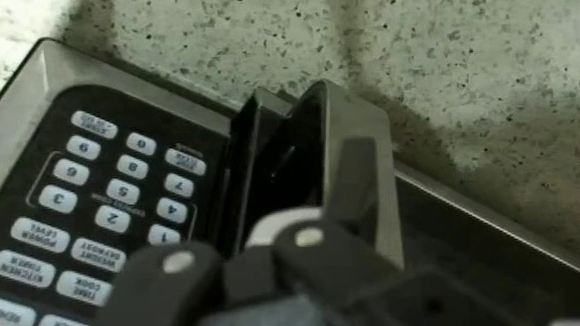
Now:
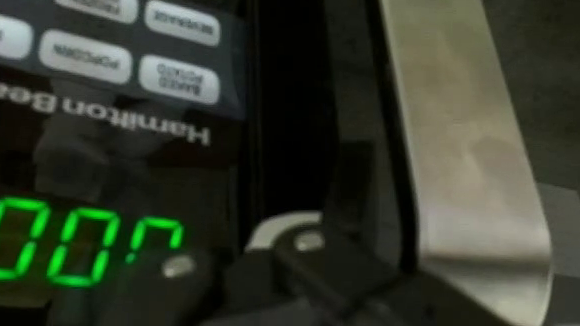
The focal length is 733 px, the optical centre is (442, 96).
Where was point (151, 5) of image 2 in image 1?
out of view
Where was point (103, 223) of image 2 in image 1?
out of view
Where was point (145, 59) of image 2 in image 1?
out of view
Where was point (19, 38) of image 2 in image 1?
out of view
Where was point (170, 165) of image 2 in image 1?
out of view
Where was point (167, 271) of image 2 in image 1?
on the gripper
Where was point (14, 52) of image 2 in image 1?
out of view
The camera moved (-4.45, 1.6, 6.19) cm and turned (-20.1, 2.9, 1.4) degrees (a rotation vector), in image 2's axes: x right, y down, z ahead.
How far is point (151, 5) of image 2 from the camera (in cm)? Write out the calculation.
Same point in image 1: out of view, so can't triangulate
Depth ≈ 15.8 cm
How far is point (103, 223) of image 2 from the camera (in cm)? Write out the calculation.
Same point in image 1: out of view, so can't triangulate
Depth ≈ 12.6 cm
